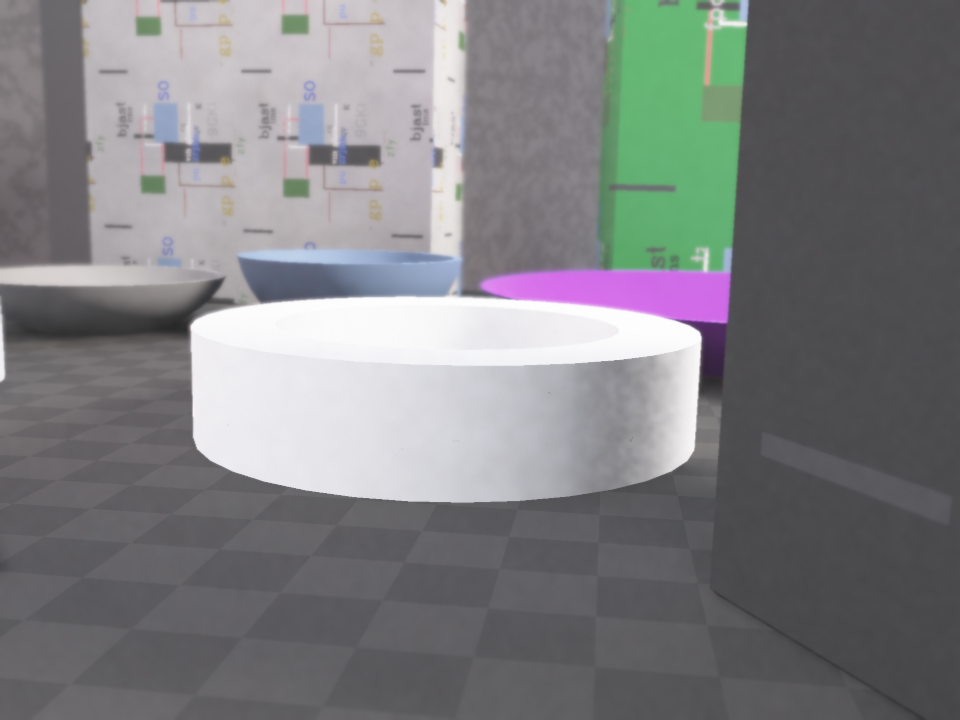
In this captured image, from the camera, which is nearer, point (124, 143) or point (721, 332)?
point (721, 332)

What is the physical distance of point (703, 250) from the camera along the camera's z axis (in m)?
0.46

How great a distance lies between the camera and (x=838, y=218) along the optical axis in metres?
0.11

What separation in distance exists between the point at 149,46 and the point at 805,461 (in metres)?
0.41

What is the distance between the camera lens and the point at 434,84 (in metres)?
0.42

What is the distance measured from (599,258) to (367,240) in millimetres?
132

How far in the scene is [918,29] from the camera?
9.8 centimetres

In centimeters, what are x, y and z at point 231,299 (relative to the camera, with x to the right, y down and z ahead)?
(-11.4, -2.8, 45.6)

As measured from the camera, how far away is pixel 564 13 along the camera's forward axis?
463.1cm

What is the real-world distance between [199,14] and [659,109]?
0.21 m

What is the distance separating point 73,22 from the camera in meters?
1.60

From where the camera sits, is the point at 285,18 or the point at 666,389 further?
the point at 285,18

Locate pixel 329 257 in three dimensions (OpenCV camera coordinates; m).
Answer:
(-0.061, -0.042, 0.404)

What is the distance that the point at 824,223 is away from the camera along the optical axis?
11.1 centimetres

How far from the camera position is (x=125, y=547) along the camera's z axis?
0.480 feet

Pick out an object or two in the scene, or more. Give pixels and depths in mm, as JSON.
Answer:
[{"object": "bowl", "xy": [104, 301], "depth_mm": 329}]

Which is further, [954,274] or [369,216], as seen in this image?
[369,216]

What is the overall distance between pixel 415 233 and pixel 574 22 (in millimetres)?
4558
